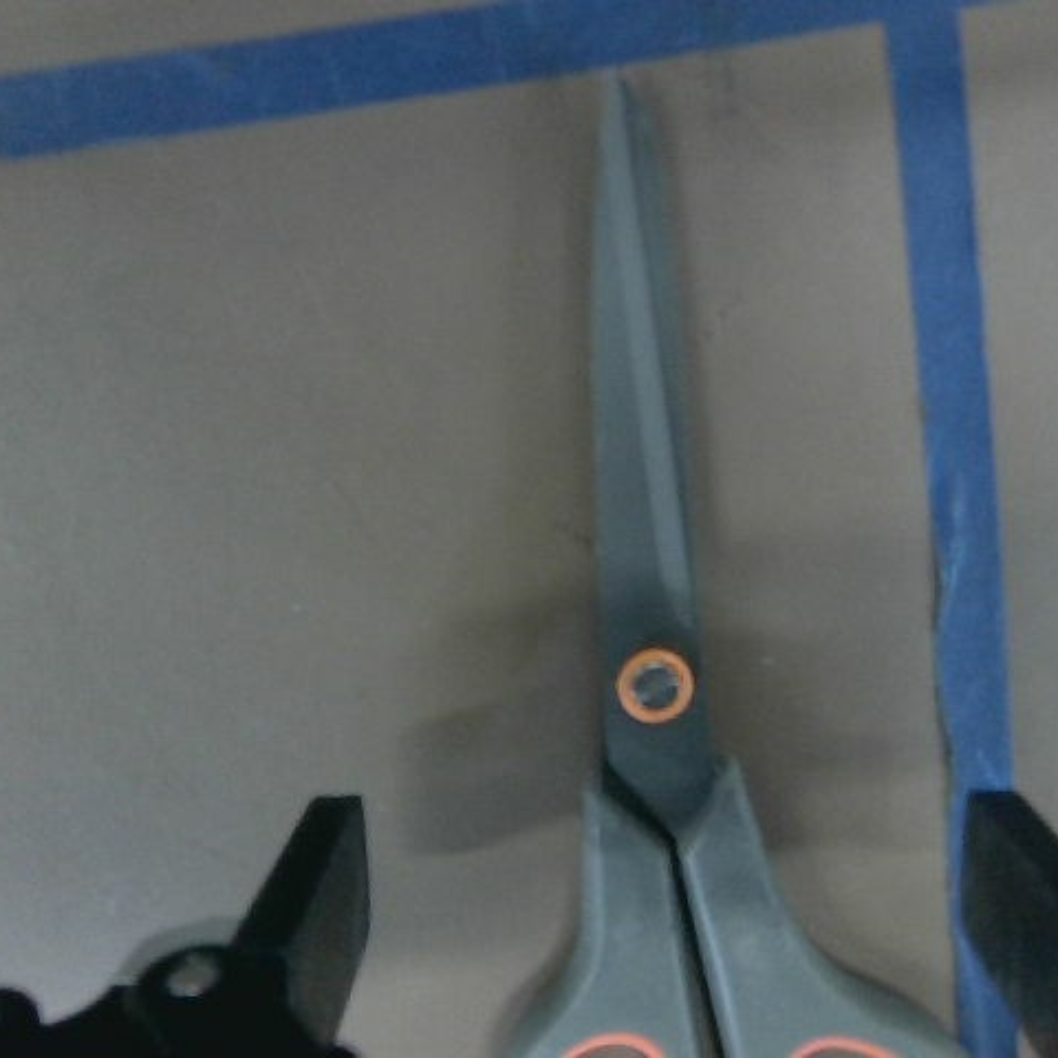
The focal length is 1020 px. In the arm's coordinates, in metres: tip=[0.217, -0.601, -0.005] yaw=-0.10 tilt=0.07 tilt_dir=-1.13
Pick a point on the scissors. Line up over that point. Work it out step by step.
Scissors: pixel (693, 964)
Spot straight below the gripper: (657, 897)
Offset right in the image ≈ 0.005 m
Offset up in the image ≈ -0.007 m
Image right, in the arm's axes = (cos(yaw), sin(yaw)) = (cos(-0.10), sin(-0.10)) = (0.995, -0.100)
Image up, in the arm's axes = (-sin(yaw), cos(yaw)) = (0.100, 0.995)
Move = offset right × image right + offset up × image up = 0.005 × (0.995, -0.100) + (-0.007) × (0.100, 0.995) = (0.004, -0.007) m
Target = tip + move = (0.217, -0.601) + (0.004, -0.007) = (0.221, -0.608) m
Length of the move = √(0.004² + (-0.007)²) = 0.008 m
Lined up already (within 0.02 m)? 0.008 < 0.02, so yes
